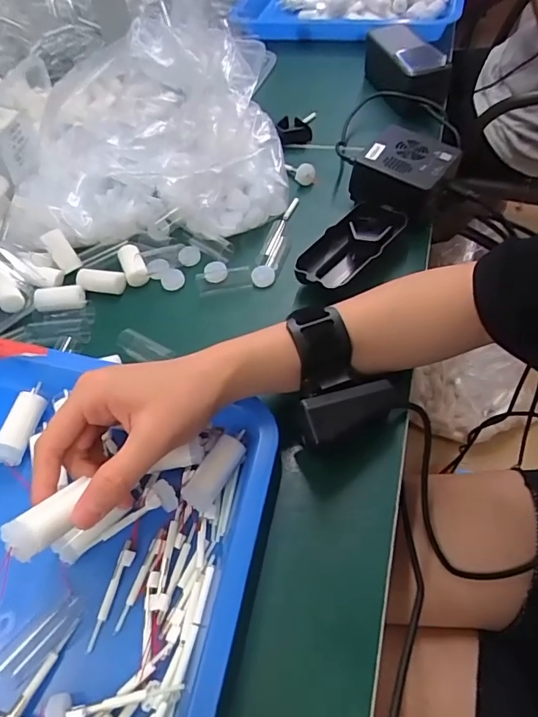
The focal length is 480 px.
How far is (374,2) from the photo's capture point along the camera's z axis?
70.0 cm

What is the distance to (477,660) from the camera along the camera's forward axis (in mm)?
398

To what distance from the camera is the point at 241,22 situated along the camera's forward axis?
2.307 ft

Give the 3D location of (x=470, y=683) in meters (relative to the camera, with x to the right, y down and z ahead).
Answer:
(0.165, 0.265, 0.388)

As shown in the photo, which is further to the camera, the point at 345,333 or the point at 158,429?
the point at 345,333

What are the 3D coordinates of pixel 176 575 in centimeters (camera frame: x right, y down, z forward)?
(-5.6, 13.2, 28.8)

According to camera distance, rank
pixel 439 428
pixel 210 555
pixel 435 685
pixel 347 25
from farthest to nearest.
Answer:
pixel 439 428 → pixel 347 25 → pixel 435 685 → pixel 210 555

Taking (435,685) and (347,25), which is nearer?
(435,685)

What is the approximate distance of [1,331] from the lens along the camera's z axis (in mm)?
422

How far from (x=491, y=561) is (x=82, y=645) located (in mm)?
321

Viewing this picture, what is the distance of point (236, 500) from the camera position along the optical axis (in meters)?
0.312

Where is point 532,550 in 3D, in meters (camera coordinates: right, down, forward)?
(0.223, 0.162, 0.402)

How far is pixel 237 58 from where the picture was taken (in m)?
0.473

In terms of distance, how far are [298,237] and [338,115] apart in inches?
7.87

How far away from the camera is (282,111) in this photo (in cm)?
56.2

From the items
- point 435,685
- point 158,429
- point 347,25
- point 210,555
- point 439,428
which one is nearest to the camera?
point 158,429

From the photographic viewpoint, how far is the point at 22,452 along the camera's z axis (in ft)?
1.051

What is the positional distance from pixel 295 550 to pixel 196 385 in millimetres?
125

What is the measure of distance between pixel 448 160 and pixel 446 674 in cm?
44.5

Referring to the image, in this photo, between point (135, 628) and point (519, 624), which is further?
point (519, 624)

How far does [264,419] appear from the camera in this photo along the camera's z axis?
0.321m

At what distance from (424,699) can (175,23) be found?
2.175 ft

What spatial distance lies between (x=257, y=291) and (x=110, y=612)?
270 mm
